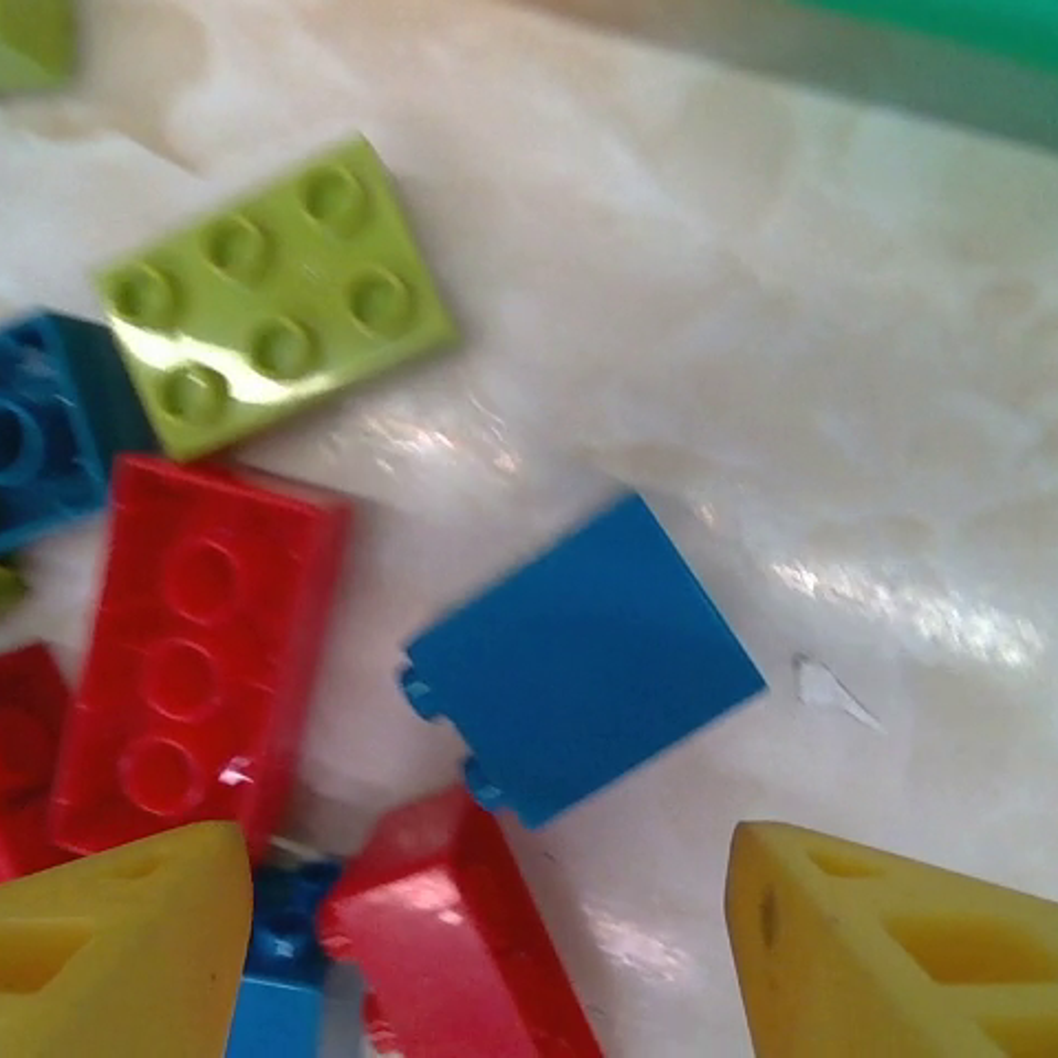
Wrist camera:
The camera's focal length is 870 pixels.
**Question:** Horizontally in the camera view, the space between the blue brick seen at (x=594, y=660) and the lime brick seen at (x=294, y=296) lies on which side of the lime brick seen at (x=294, y=296), left or right?
**Answer:** right

**Question:** Measuring in pixels up from the bottom edge of the photo, is the lime brick seen at (x=294, y=296) at a greater height than the blue brick seen at (x=594, y=660)?
**Answer:** yes

**Question:** If a wiper moved leftward across the whole photo, which would it pass later, the lime brick seen at (x=294, y=296) or the blue brick seen at (x=594, y=660)?
**Answer:** the lime brick

